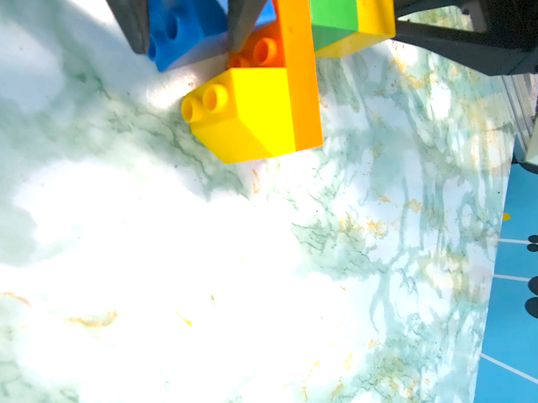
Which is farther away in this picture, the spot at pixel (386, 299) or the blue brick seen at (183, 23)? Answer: the spot at pixel (386, 299)
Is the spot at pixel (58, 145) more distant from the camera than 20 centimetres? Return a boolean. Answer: false
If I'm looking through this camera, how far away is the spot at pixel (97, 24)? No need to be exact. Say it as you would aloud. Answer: nine centimetres
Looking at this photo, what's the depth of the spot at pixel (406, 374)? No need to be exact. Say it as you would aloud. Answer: twenty-eight centimetres
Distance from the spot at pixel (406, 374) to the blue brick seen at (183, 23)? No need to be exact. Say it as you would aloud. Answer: thirty centimetres
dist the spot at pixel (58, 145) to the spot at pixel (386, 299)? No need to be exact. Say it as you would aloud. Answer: twenty-four centimetres
